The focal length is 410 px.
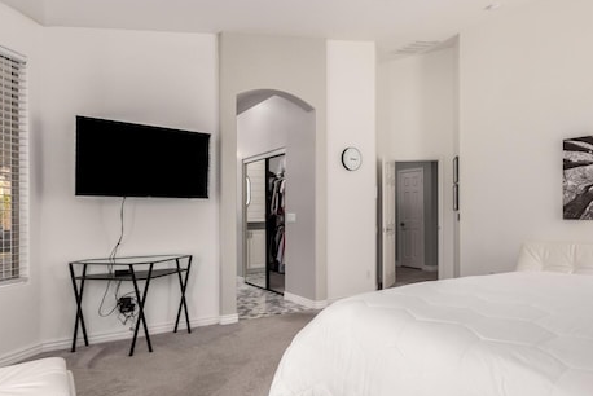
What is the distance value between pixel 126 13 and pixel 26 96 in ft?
3.43

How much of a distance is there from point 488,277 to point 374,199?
223 cm

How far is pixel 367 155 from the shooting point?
466cm

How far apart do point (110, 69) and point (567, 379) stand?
4.02 m

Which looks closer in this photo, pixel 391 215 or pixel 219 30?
pixel 219 30

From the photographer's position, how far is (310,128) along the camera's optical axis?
15.2 feet

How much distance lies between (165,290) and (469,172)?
3.21 metres

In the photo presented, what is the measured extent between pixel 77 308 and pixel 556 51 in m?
4.64

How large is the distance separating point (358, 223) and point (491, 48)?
7.39 ft

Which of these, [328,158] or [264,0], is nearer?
[264,0]

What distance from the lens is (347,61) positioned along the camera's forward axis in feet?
15.1

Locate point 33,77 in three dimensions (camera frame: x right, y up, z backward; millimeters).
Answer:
(-2128, 981, -3595)

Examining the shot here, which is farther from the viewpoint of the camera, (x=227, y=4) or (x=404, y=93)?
(x=404, y=93)

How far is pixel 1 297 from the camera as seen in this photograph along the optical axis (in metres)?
3.24

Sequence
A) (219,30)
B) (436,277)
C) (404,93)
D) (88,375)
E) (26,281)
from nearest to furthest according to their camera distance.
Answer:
(88,375), (26,281), (219,30), (404,93), (436,277)

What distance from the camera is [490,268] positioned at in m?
3.90

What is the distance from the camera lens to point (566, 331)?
1.34 m

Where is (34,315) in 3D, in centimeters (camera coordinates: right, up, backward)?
(-210, -95, -350)

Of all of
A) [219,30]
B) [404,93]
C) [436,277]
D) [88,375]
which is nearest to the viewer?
[88,375]

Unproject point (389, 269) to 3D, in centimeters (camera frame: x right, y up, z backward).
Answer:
(130, -100, -557)

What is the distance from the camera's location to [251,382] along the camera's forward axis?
265 cm

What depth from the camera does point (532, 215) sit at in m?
3.55

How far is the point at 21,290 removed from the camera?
134 inches
